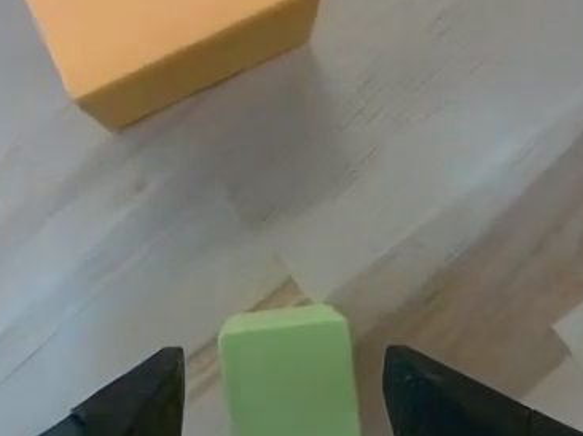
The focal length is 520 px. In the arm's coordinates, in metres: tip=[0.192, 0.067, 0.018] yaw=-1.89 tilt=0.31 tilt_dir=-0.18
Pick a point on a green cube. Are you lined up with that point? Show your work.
Green cube: at (285, 379)
Going straight down, the gripper lands at: (291, 370)
Error right in the image ≈ -0.001 m
Error up in the image ≈ -0.003 m
Image right, in the arm's axes = (cos(yaw), sin(yaw)) = (cos(-1.89), sin(-1.89)) = (-0.314, -0.949)
Image up, in the arm's axes = (-sin(yaw), cos(yaw)) = (0.949, -0.314)
Move = error right × image right + error up × image up = -0.001 × (-0.314, -0.949) + (-0.003) × (0.949, -0.314) = (-0.003, 0.002) m
Goal = tip + move = (0.192, 0.067) + (-0.003, 0.002) = (0.189, 0.069) m
Length of the move = √((-0.003)² + 0.002²) = 0.004 m
Lined up (within 0.02 m)? 0.004 < 0.02, so yes
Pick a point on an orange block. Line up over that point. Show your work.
Orange block: at (169, 38)
Going straight down, the gripper lands at: (291, 370)
Error right in the image ≈ -0.026 m
Error up in the image ≈ 0.072 m
Image right, in the arm's axes = (cos(yaw), sin(yaw)) = (cos(-1.89), sin(-1.89)) = (-0.314, -0.949)
Image up, in the arm's axes = (-sin(yaw), cos(yaw)) = (0.949, -0.314)
Move = error right × image right + error up × image up = -0.026 × (-0.314, -0.949) + 0.072 × (0.949, -0.314) = (0.076, 0.002) m
Goal = tip + move = (0.192, 0.067) + (0.076, 0.002) = (0.268, 0.069) m
Length of the move = √(0.076² + 0.002²) = 0.076 m
Lined up already (within 0.02 m)? 0.076 ≥ 0.02, so no
